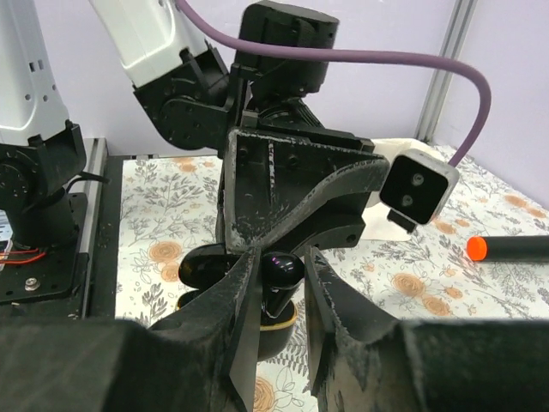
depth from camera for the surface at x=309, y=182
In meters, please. 0.210m
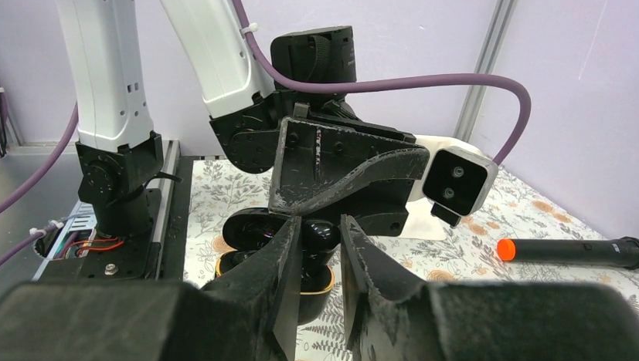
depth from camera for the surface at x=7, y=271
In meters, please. 0.390m
